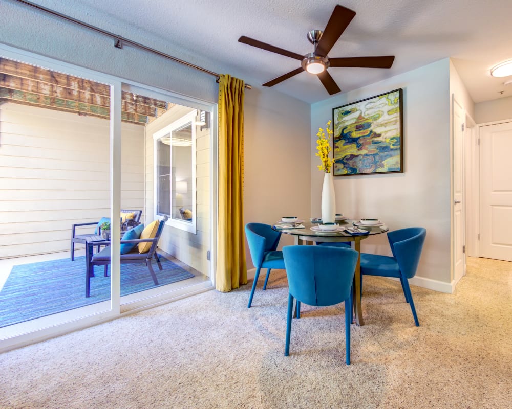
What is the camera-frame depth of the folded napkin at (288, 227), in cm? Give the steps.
Opposite edges: (273, 227), (304, 226)
Physical size parallel to the image plane ≈ 30.4 cm
Size in the image = √((304 − 273)² + (227 − 226)²) = 31 px
Focal length ≈ 230 px
Depth = focal length × physical size ÷ size in the image = 230 × 30.4 ÷ 31 = 225.5 cm
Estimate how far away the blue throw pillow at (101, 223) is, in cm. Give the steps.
Opposite edges: (94, 233), (109, 217)
Physical size parallel to the image plane ≈ 27.0 cm
Size in the image = √((109 − 94)² + (233 − 217)²) = 22 px
Depth = focal length × physical size ÷ size in the image = 230 × 27.0 ÷ 22 = 282.3 cm
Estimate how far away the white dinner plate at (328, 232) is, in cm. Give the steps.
Opposite edges: (310, 229), (344, 230)
Physical size parallel to the image plane ≈ 28.3 cm
Size in the image = √((344 − 310)² + (230 − 229)²) = 34 px
Depth = focal length × physical size ÷ size in the image = 230 × 28.3 ÷ 34 = 191.4 cm
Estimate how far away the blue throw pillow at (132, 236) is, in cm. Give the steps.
Opposite edges: (139, 224), (123, 254)
Physical size parallel to the image plane ≈ 39.6 cm
Size in the image = √((139 − 123)² + (254 − 224)²) = 34 px
Depth = focal length × physical size ÷ size in the image = 230 × 39.6 ÷ 34 = 267.9 cm
